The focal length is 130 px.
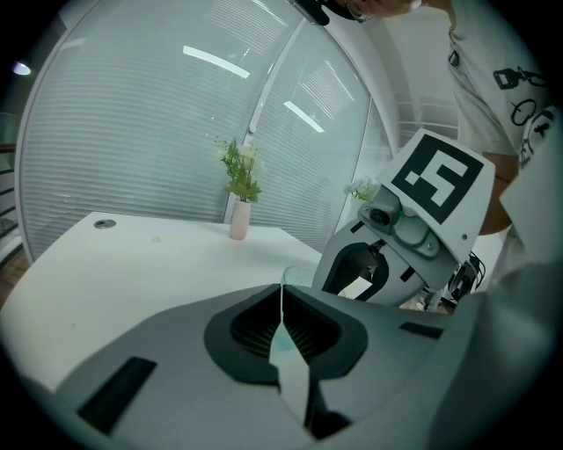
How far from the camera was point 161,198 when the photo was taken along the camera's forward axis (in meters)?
0.42

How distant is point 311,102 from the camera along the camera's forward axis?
65.4 cm

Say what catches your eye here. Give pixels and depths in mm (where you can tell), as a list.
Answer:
- vase (239, 219): 421 mm
- cup (300, 274)

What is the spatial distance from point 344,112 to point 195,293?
55.04 inches

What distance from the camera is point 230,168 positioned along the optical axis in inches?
15.94

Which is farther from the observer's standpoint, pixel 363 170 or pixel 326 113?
pixel 363 170

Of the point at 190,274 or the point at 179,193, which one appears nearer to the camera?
the point at 190,274

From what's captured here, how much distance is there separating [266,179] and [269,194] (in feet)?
0.28

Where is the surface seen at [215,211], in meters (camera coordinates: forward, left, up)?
(0.585, 0.313, 0.055)

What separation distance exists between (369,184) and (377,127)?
183.0 cm

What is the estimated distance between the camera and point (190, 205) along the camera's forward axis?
1.662 ft

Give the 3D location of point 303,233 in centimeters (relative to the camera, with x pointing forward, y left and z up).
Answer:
(102.0, -16.9, -8.2)

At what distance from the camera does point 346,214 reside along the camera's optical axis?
1.35 meters

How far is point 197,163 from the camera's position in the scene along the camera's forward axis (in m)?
0.46

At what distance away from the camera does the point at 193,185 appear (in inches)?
19.23

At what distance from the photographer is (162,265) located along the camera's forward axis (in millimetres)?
199

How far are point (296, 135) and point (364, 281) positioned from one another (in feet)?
2.63

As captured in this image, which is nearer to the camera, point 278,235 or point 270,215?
point 278,235
